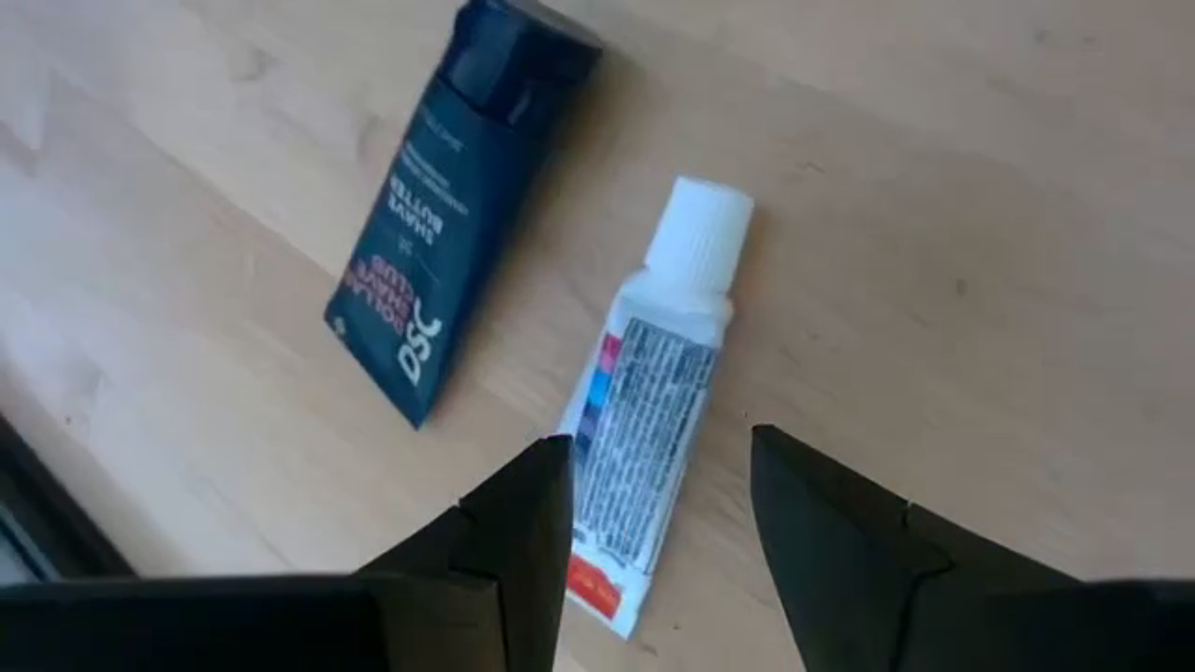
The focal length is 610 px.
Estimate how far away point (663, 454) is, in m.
0.123
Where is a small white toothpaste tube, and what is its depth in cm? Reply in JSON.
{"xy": [650, 400], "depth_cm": 11.9}
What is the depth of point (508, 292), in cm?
15.1
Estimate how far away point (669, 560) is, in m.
0.139
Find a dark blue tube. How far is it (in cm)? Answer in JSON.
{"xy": [454, 191], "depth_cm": 12.9}
